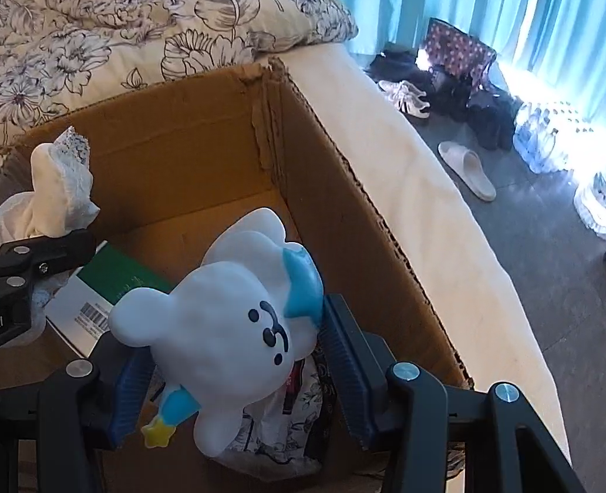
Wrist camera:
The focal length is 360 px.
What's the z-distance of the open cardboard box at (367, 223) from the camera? Approximately 17.5 centimetres.
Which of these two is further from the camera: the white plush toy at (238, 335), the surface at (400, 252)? The surface at (400, 252) is further away.
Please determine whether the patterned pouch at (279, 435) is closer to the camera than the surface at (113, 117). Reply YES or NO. YES
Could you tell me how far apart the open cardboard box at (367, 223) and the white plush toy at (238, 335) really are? My estimate is 10.1 centimetres.
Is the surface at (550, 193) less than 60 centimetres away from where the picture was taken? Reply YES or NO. NO
